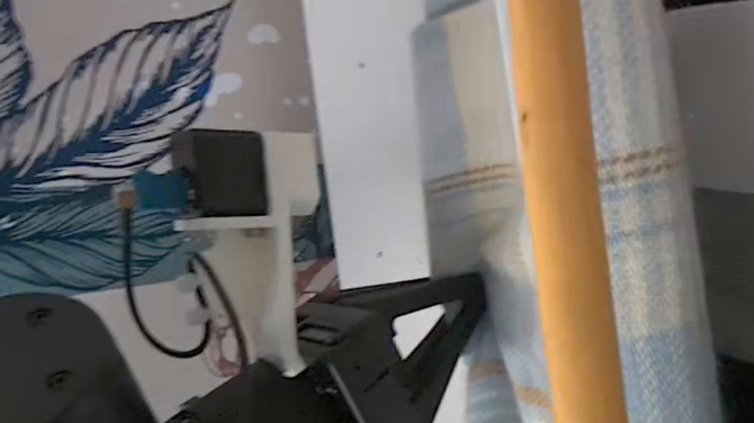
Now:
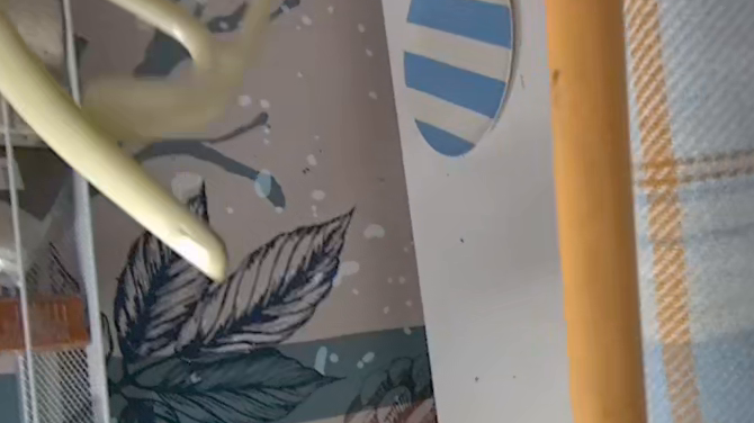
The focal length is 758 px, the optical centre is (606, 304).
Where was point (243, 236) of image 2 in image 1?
[67, 31]
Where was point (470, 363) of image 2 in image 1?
[371, 236]
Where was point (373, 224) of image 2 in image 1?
[261, 24]
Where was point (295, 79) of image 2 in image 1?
out of view
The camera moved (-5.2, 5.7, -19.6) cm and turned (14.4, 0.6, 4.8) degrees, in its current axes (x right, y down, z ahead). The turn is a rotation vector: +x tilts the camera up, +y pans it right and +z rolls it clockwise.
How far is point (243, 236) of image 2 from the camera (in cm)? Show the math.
Match in image 1: (67, 31)
Lens distortion: small, but non-square pixels can throw off triangulation
Depth by eye ≈ 82.6 cm
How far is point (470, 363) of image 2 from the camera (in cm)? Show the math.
Match in image 1: (371, 236)
Lens distortion: small
Corrected for the turn = (371, 236) rotated by (-14.4, -0.6, -4.8) degrees = (362, 448)
Parallax in x = 362 - 470 = -108 px
Pixels from centre = 362 - 606 = -244 px
Depth = (focal length × move right - pixels from centre × move ahead) / parallax = (758 × (-5.2) - (-244) × (-19.6)) / (-108) = (-3941.6 - 4782.4) / (-108) = -8724 / (-108) = 80.8 cm
